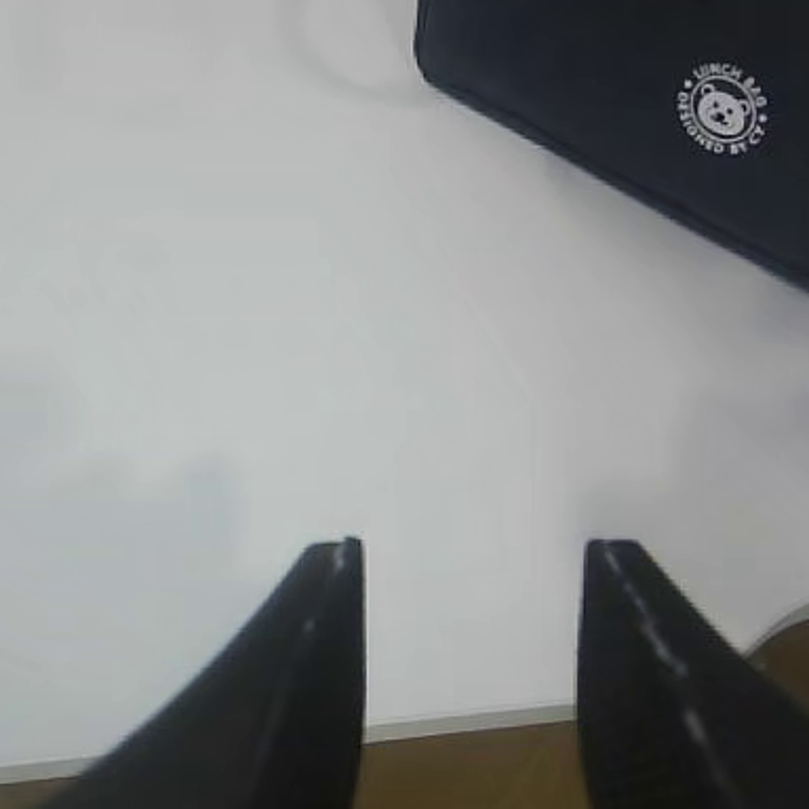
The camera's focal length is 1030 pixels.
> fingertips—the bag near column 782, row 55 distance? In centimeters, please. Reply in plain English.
The Euclidean distance from the gripper fingertips to the bag near column 782, row 55 is 23.9 centimetres.
